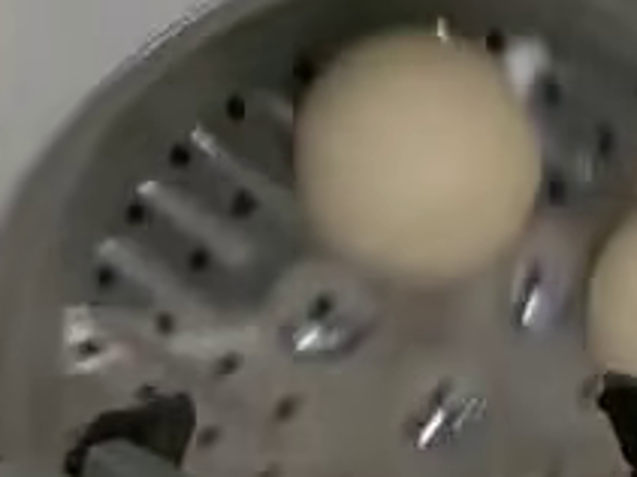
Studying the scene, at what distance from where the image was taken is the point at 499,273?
0.335 m

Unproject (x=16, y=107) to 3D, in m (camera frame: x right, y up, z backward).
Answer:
(-0.136, 0.060, -0.450)

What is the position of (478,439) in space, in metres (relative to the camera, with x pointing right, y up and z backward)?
(0.055, -0.068, -0.345)

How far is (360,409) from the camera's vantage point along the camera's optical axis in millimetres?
339

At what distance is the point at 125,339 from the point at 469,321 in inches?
4.49

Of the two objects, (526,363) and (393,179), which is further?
(526,363)

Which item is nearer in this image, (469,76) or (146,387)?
(469,76)

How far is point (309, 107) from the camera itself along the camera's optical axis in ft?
0.975

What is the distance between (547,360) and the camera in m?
0.343

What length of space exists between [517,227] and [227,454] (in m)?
0.124

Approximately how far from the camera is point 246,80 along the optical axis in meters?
0.312

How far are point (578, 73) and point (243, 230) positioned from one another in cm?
12.1

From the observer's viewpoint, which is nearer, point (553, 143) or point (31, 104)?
point (553, 143)

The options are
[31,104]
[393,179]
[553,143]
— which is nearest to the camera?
[393,179]

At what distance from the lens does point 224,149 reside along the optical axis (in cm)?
31.7

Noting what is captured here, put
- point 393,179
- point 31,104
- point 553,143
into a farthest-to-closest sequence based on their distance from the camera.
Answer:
point 31,104, point 553,143, point 393,179

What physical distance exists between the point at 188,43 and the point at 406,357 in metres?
0.144

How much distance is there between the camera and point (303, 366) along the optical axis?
33.4cm

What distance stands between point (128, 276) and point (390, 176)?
0.097m

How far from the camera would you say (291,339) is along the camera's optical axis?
332 mm

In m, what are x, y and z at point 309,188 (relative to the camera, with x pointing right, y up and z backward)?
(-0.002, 0.015, -0.298)

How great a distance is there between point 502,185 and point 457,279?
56 mm

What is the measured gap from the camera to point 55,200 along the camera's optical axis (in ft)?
1.013
